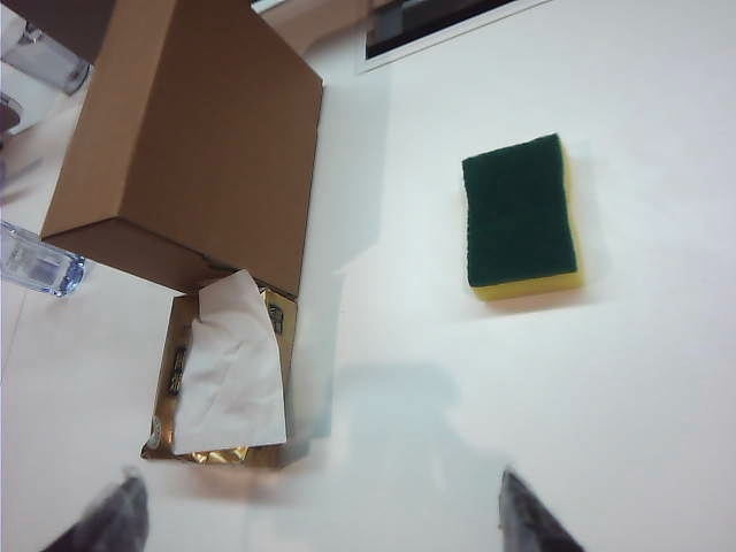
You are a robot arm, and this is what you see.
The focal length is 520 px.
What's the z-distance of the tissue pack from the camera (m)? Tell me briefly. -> The range from the camera to the tissue pack is 0.391 m.
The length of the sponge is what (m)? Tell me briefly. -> End to end, the sponge spans about 0.107 m.
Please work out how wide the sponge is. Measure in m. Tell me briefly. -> The breadth of the sponge is about 0.067 m.
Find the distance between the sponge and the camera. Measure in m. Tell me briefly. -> The camera sees the sponge at a depth of 0.353 m.
